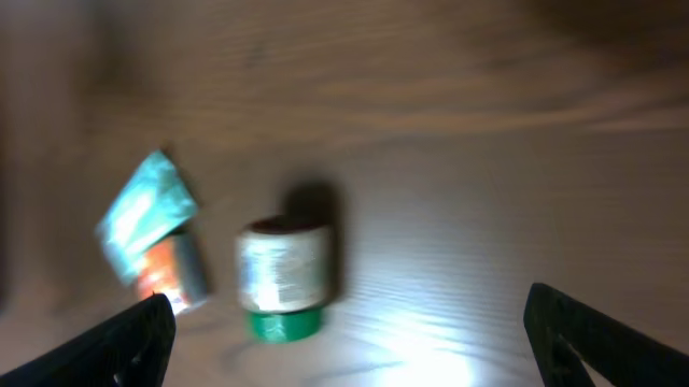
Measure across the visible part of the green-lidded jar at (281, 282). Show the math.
Actual size ≈ 9.9 cm
Endpoints: (281, 342), (283, 216)
Size in the image = √((283 − 281)² + (342 − 216)²) = 126 px
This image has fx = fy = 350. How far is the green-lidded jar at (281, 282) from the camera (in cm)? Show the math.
Depth = focal length × actual size ÷ size in the image = 350 × 9.9 ÷ 126 = 27.5 cm
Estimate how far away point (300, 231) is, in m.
0.272
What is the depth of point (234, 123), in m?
0.331
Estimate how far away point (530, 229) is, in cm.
24.3
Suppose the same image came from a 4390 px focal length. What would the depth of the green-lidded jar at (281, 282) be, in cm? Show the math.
Depth = focal length × actual size ÷ size in the image = 4390 × 9.9 ÷ 126 = 344.9 cm
